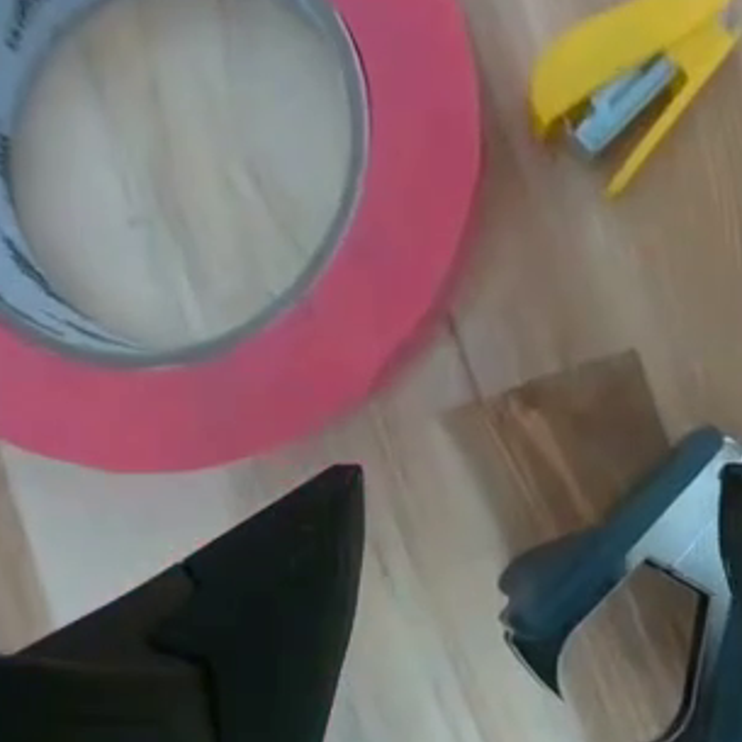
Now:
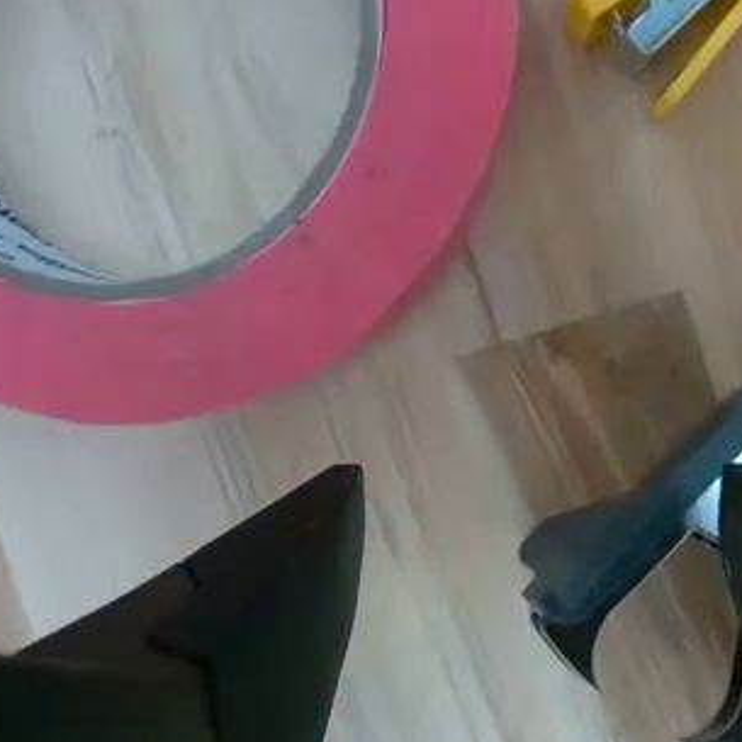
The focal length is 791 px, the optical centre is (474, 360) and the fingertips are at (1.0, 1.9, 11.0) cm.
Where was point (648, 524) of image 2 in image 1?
[609, 551]
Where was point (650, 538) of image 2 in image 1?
[611, 564]
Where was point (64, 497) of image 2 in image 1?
[99, 540]
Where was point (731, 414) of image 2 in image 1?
[679, 457]
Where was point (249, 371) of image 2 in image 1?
[260, 425]
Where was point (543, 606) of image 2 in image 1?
[513, 625]
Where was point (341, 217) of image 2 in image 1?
[339, 292]
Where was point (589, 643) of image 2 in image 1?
[554, 656]
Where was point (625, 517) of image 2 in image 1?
[589, 547]
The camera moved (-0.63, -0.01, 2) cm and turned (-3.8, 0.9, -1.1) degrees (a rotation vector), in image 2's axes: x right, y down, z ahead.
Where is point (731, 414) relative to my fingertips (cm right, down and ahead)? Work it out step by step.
Same point in image 1: (679, 457)
Lens distortion: small
Without the rotation = (679, 457) rotated by (3.8, -0.9, 1.1) degrees = (663, 408)
Parallax in x = 663 - 731 = -68 px
Pixels from centre = 663 - 474 = 189 px
Depth = (focal length × move right - pixels from centre × move ahead) / parallax = (791 × (-0.63) - 189 × 2) / (-68) = (-498.33 - 378) / (-68) = -876.33 / (-68) = 12.9 cm
Right of the camera = (x - centre x) × depth / focal length = (731 - 474) × 12.9 / 791 = 4.2 cm
Down from the camera = (y - centre y) × depth / focal length = (414 - 360) × 12.9 / 791 = 0.9 cm
From the fingertips = (right, down, depth) - fingertips = (4.2, 0.9, 12.9) - (1.0, 1.9, 11.0) = (3.2, -1.0, 1.9) cm
Would closing now pinch that exact spot? no
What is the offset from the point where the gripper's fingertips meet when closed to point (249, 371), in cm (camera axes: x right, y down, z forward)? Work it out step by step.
Same point in image 1: (260, 425)
Lens distortion: small
Without the rotation = (260, 425) rotated by (3.8, -0.9, 1.1) degrees = (247, 368)
Parallax in y = 368 - 371 = -3 px, too small to triangulate
Depth by eye ≈ 11.4 cm
Right of the camera = (x - centre x) × depth / focal length = (249 - 474) × 11.4 / 791 = -3.2 cm
Down from the camera = (y - centre y) × depth / focal length = (371 - 360) × 11.4 / 791 = 0.2 cm
From the fingertips = (right, down, depth) - fingertips = (-3.2, 0.2, 11.4) - (1.0, 1.9, 11.0) = (-4.2, -1.7, 0.4) cm
Would closing now pinch that exact spot? maybe
